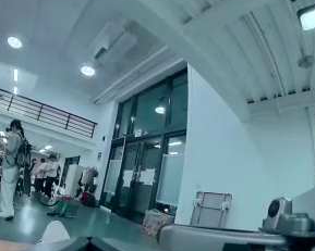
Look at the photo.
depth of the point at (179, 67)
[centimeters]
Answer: 510 cm
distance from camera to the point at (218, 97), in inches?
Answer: 141 in
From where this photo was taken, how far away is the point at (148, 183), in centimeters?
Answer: 430 cm
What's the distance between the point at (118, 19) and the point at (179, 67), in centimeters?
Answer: 223 cm
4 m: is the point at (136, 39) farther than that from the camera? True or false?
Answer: True
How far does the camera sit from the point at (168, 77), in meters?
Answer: 5.36 m
